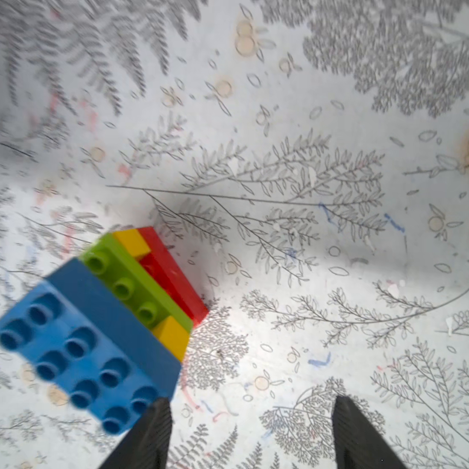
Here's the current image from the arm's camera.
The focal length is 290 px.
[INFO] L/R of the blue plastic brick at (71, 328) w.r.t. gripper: Left.
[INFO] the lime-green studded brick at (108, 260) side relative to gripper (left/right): Left.
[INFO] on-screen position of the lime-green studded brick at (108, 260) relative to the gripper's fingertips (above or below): Above.
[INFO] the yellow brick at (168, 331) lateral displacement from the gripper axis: Left by 1.6 inches.
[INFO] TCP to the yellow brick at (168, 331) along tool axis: 1.7 inches.
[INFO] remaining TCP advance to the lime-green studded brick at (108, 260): 2.1 inches.
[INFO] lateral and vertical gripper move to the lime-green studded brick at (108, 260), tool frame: Left by 2.7 inches, up by 0.9 inches.
